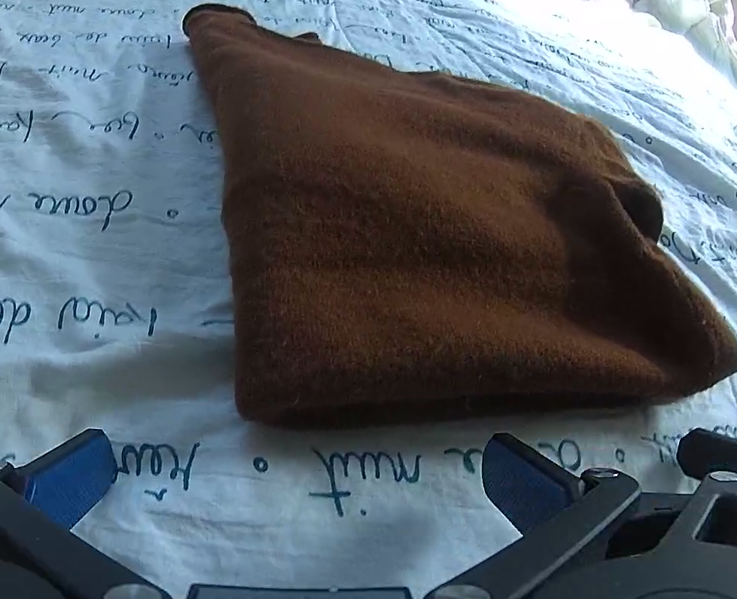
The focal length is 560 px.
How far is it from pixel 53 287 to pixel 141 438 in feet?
0.22

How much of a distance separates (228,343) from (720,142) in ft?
1.74

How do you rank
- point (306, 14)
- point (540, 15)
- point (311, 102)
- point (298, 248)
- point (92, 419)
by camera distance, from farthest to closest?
point (540, 15) → point (306, 14) → point (311, 102) → point (298, 248) → point (92, 419)

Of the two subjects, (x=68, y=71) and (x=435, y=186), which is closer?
(x=435, y=186)

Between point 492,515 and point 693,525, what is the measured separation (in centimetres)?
9.1

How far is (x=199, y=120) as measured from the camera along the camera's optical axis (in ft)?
0.90

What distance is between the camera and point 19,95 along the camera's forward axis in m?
0.26

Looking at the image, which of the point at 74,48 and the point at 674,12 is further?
the point at 674,12

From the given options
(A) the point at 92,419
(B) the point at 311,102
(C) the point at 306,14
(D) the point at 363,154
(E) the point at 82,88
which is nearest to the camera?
(A) the point at 92,419

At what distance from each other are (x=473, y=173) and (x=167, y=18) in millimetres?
299

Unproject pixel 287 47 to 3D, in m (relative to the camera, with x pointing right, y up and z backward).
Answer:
(-0.046, 0.154, -0.315)

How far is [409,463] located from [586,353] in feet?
0.23

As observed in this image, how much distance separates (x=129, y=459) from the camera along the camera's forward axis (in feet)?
0.47

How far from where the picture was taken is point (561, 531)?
76 mm

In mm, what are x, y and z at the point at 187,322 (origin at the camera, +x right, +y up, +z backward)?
(-60, -8, -182)

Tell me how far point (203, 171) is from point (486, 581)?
222mm

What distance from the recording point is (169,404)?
15.9 cm

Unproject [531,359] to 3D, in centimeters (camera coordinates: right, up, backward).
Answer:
(5.1, -1.8, -16.9)

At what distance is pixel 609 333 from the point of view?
0.20m

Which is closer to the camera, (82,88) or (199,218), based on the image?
(199,218)

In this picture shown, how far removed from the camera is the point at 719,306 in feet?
0.91

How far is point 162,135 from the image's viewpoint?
257 mm

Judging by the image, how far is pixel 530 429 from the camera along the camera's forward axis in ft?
0.62
